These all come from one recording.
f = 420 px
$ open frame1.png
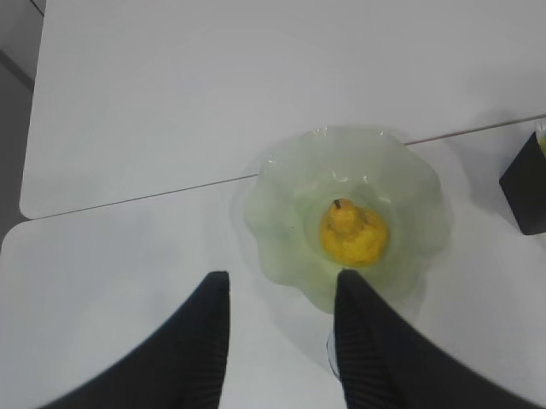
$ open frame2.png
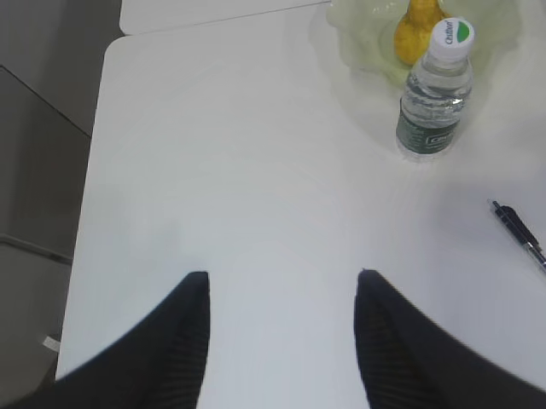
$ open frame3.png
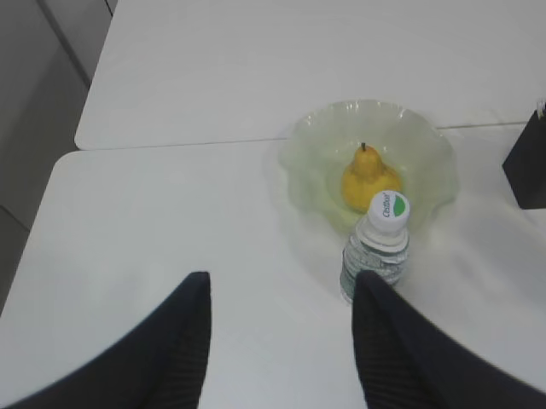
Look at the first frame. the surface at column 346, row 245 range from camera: 438 mm
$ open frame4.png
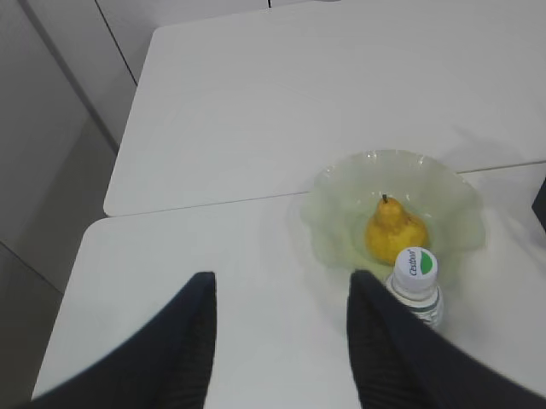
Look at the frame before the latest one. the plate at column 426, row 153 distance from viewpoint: 549 mm
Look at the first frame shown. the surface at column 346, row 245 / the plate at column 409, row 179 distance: 116 mm
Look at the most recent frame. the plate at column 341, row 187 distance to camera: 591 mm
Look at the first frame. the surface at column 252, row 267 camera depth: 502 mm
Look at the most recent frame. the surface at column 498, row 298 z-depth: 484 mm
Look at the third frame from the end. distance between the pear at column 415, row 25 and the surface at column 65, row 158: 1010 mm
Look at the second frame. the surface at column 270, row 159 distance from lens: 516 mm
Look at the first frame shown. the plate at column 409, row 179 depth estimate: 484 mm
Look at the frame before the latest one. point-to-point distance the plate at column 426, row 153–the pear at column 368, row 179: 108 mm
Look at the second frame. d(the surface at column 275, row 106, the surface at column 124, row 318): 313 mm
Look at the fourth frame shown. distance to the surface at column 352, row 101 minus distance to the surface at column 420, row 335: 675 mm
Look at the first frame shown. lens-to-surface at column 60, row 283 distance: 530 mm
